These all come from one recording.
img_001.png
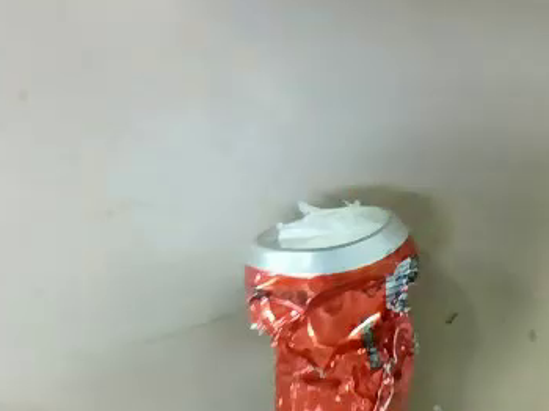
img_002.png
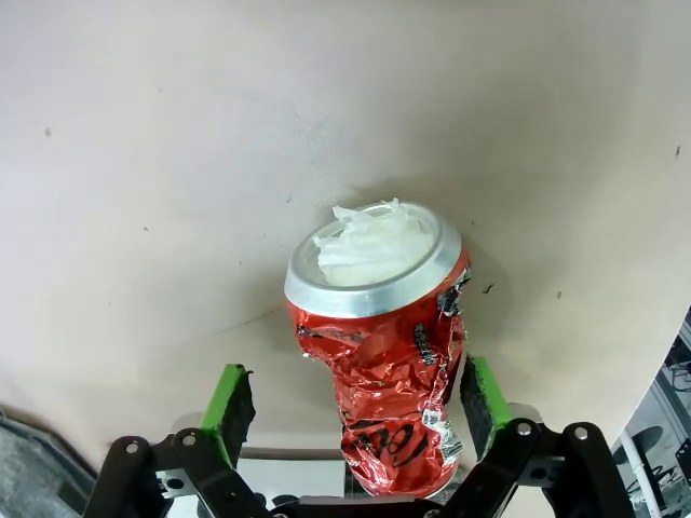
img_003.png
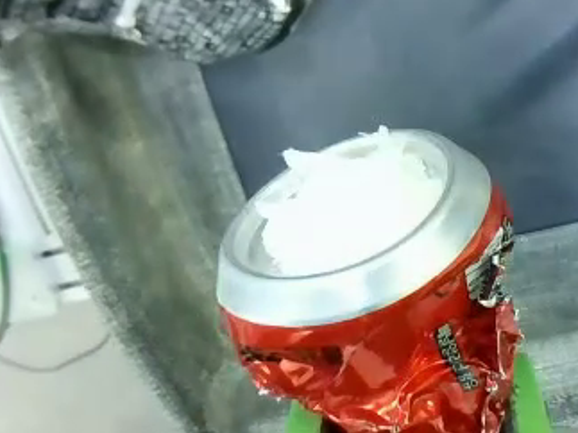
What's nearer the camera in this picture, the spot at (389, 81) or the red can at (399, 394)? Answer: the red can at (399, 394)
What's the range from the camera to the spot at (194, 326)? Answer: 26.1 cm
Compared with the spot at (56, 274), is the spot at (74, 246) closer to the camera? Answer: yes
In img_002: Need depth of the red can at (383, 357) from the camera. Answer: 11.8 cm
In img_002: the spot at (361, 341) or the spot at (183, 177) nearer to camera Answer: the spot at (361, 341)
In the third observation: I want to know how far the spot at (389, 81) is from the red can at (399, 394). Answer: 15.3 cm
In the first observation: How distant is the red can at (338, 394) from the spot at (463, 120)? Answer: 10.5 cm
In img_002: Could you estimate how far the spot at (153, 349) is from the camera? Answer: 18.0 cm
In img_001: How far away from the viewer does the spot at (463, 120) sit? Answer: 19.3 cm
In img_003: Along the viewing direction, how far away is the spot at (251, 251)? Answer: 11.4 cm
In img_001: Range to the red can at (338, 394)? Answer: 18.0 cm
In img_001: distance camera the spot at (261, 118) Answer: 20.7 cm
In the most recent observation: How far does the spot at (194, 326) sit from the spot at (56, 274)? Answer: 27.1 cm
